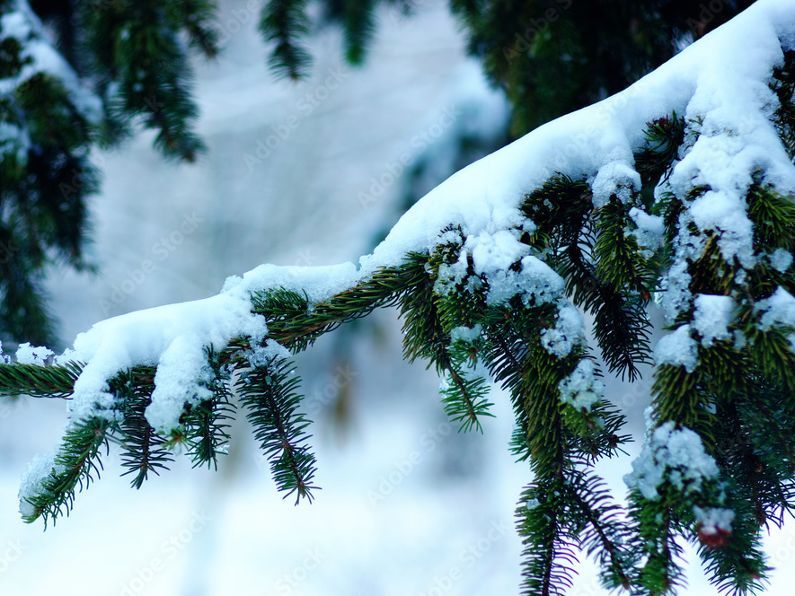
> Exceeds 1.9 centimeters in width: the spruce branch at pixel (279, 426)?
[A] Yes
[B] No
[A]
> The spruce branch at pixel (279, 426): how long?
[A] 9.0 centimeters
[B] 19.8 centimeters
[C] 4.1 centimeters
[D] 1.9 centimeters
[A]
